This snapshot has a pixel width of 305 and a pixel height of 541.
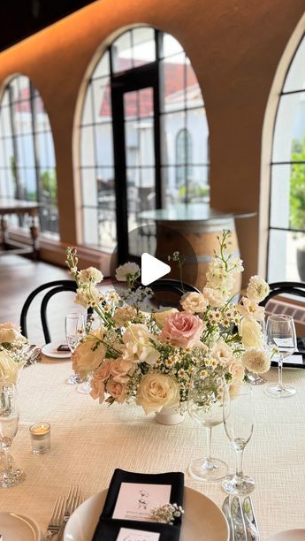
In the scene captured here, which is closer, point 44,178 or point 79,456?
point 79,456

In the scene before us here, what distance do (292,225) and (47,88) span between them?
13.0ft

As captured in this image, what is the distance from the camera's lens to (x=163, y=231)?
3.67 metres

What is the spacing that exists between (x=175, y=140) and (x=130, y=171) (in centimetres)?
78

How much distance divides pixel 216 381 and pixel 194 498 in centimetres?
25

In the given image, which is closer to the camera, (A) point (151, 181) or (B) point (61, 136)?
(A) point (151, 181)

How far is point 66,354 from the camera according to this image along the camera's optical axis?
1.93 metres

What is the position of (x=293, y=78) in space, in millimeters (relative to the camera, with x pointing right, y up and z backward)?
(1084, 1473, -3909)

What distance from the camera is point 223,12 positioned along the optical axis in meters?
4.14

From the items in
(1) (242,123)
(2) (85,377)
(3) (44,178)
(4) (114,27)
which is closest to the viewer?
(2) (85,377)

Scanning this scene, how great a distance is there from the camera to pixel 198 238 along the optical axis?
141 inches

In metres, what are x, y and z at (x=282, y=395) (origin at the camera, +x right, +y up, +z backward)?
(0.40, -0.38, -1.57)

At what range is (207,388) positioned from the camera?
117 centimetres

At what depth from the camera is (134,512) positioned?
1.02 meters

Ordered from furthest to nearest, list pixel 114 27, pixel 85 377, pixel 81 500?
pixel 114 27 > pixel 85 377 > pixel 81 500

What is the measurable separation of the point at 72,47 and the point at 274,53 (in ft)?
12.1

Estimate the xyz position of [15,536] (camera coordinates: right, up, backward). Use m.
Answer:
(-0.27, -0.52, -1.00)

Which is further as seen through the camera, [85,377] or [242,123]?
[242,123]

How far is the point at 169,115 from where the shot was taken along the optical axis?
5.54 metres

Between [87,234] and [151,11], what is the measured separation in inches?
125

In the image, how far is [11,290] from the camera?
5922mm

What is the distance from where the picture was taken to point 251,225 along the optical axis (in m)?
4.25

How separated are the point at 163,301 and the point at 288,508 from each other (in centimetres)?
186
